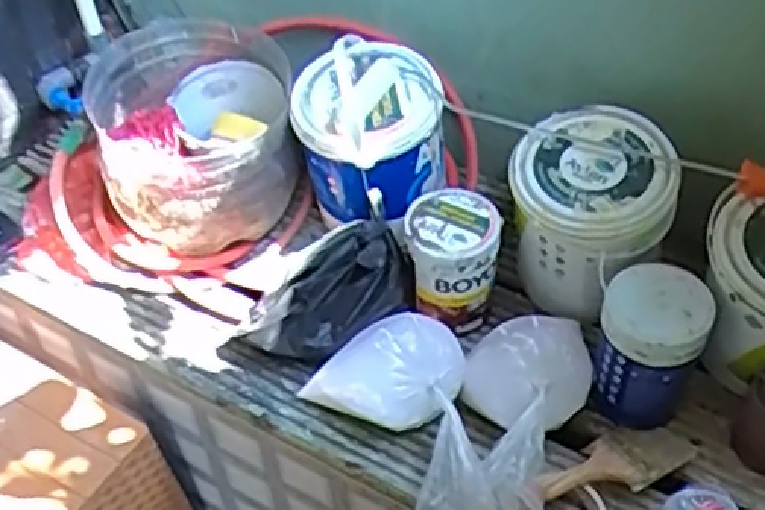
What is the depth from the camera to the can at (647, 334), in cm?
96.5
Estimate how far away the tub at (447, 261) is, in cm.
107.2
